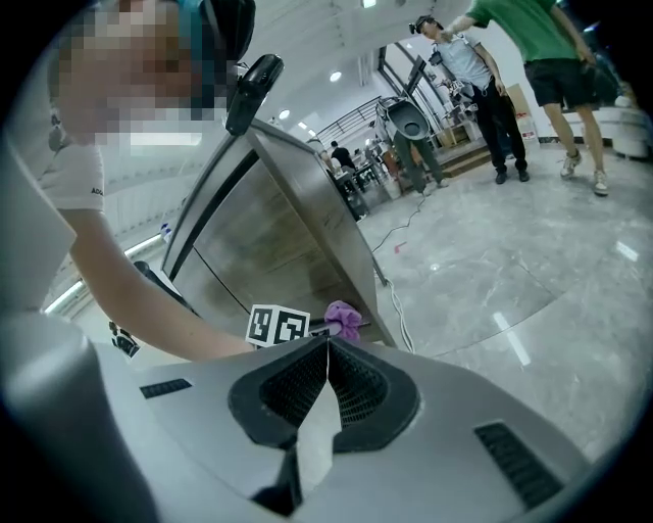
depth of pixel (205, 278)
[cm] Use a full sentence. Along the camera's viewing axis, pixel (205, 278) is 45.2 cm out.
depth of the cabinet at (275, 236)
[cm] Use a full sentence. Along the camera's viewing axis, the cabinet at (275, 236) is 31.8 cm out.
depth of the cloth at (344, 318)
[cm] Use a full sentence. Along the camera's viewing axis, the cloth at (344, 318) is 32.8 cm out.
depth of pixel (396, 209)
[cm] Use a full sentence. Along the camera's viewing axis, pixel (396, 209) is 182.5 cm out.
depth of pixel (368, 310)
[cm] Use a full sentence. Along the camera's viewing axis, pixel (368, 310) is 36.0 cm out.
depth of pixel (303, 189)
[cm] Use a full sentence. Along the camera's viewing axis, pixel (303, 189) is 31.2 cm out.
